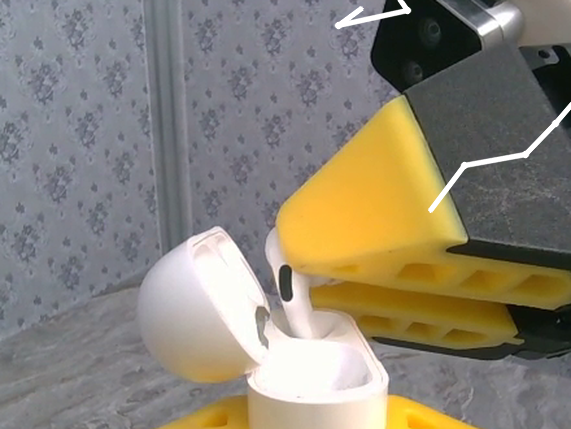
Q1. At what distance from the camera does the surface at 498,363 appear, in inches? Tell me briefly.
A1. Maybe 23.0 inches.

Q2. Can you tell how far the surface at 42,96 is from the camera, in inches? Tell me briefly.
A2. That's 26.0 inches.

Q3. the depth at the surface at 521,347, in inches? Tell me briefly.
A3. Somewhere near 5.1 inches.

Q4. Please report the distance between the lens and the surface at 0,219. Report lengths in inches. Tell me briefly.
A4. Estimated at 24.9 inches.

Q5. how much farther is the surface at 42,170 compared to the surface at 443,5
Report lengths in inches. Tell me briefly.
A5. Around 20.3 inches, I think.

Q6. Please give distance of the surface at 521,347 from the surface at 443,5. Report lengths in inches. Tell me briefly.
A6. I'd say 4.1 inches.

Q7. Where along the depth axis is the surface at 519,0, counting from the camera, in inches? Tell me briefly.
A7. That's 6.2 inches.

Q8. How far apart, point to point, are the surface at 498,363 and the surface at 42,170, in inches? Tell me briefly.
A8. That's roughly 24.4 inches.

